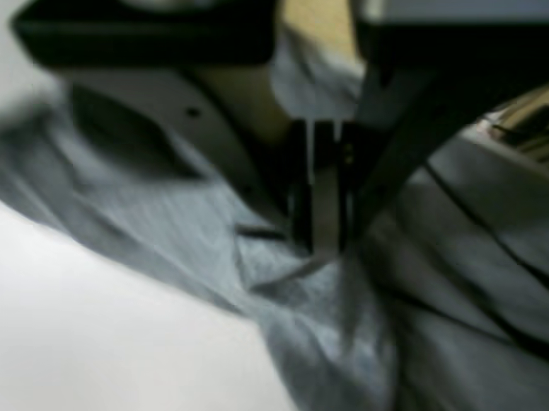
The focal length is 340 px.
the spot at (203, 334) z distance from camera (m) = 0.213
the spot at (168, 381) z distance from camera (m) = 0.215
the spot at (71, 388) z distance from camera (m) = 0.224
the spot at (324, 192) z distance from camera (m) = 0.097
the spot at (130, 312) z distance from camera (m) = 0.220
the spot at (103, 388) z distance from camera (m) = 0.221
